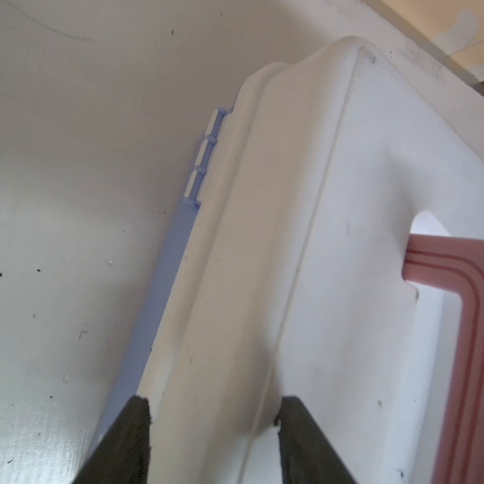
Tool tip moves 30 mm along its heading. Still short of the pink handle at (472, 321) afterwards? Answer: No
gripper has to go right for the white lid at (351, 200)? Answer: Yes
Test item: indicate whether the pink handle at (472, 321) is located left or right of the gripper. Answer: Right
quick one: wrist camera frame, up or down for the fingers to point at the pink handle at (472, 321) Answer: Up
How much does the wrist need to advance for the fingertips to be even with the white lid at (351, 200)? Answer: 44 mm
Robot, how far up or down in your own frame do you need to shift to line up with the white lid at (351, 200)? Answer: 48 mm up
